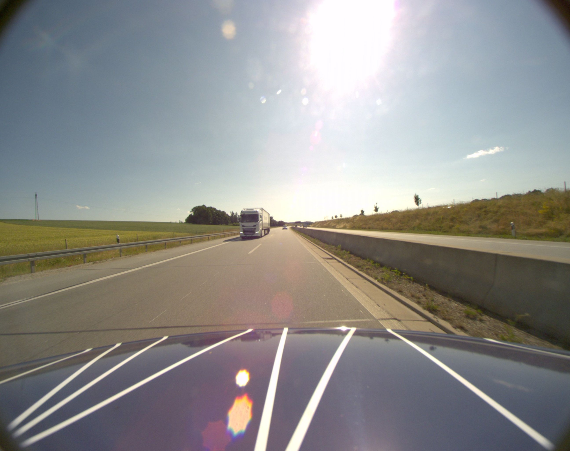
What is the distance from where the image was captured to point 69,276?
7.46 meters

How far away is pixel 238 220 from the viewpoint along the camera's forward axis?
2478 cm

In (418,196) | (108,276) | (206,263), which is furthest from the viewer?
(418,196)

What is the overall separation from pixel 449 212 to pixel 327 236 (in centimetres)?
2195

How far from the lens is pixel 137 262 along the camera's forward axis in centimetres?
1015

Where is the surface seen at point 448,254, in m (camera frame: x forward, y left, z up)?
(8.49, -6.87, -1.12)

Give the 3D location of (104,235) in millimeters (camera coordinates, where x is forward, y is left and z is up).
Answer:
(35618, 32325, -1457)

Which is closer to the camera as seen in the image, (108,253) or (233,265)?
(233,265)

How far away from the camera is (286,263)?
28.0 ft

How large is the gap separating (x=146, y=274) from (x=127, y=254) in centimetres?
1001

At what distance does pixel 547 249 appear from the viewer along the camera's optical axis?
884 cm

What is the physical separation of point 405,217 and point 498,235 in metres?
18.5

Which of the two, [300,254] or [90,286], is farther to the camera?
[300,254]

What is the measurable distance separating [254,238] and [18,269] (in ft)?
60.5

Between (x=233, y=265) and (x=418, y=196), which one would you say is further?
(x=418, y=196)

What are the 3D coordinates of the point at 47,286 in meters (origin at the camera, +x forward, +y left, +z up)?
(6.25, 7.45, -1.82)

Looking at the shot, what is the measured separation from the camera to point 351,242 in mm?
9624

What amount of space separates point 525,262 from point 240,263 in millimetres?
10108

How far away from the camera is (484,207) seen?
2234cm

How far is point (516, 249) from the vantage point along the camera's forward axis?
366 inches

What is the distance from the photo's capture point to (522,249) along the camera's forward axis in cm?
914

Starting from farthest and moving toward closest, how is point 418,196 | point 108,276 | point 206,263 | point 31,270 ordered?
1. point 418,196
2. point 31,270
3. point 206,263
4. point 108,276

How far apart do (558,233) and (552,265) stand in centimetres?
1331
